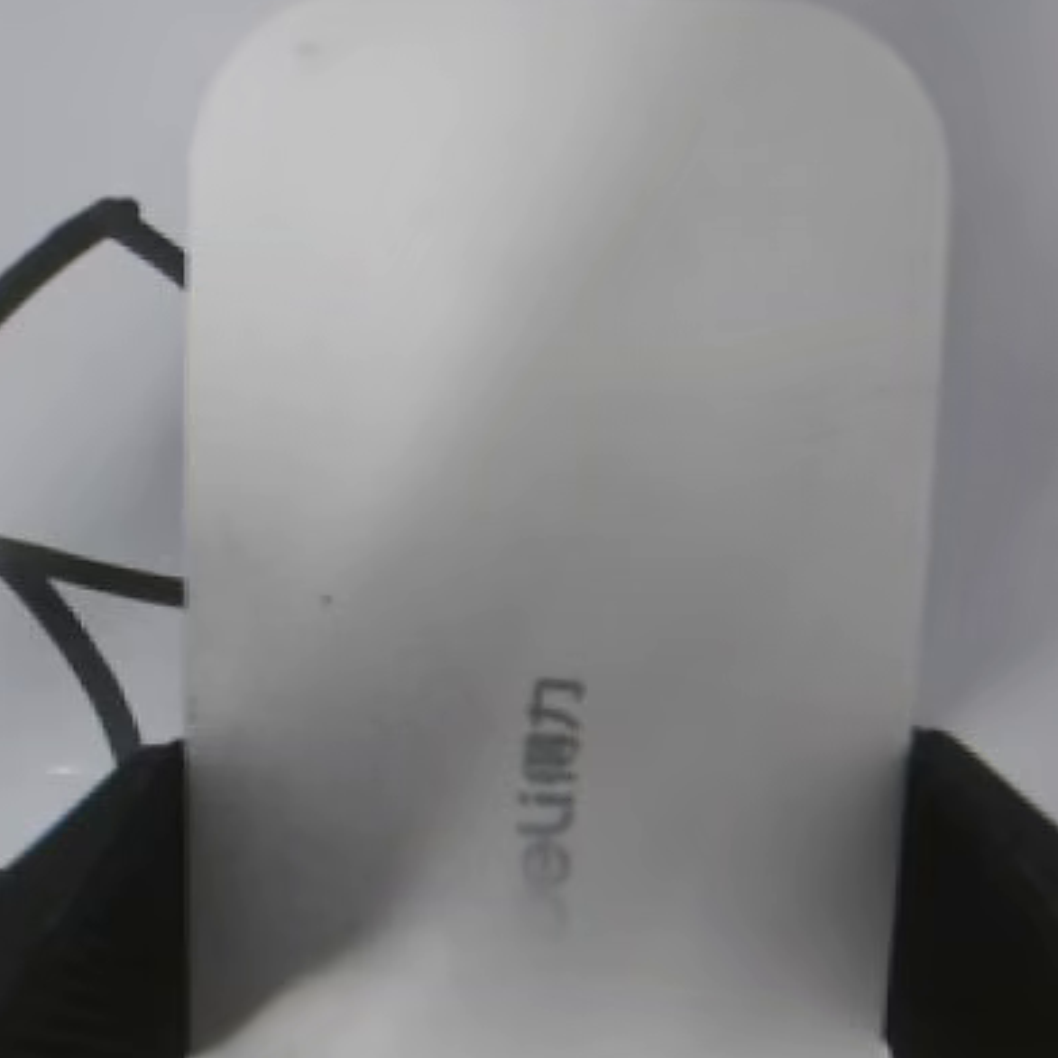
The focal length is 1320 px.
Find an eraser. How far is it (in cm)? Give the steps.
Position in the image: (561, 566)
Endpoints: (185, 612), (921, 620)
Size in the image = sqrt((921 - 185)^2 + (620 - 612)^2) = 736 px
Real size: about 6.0 cm
Depth = focal length * real size / size in the image = 1320 * 6.0 / 736 = 10.8 cm
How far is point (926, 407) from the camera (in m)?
0.107
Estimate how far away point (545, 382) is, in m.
0.105
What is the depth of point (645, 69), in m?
0.103
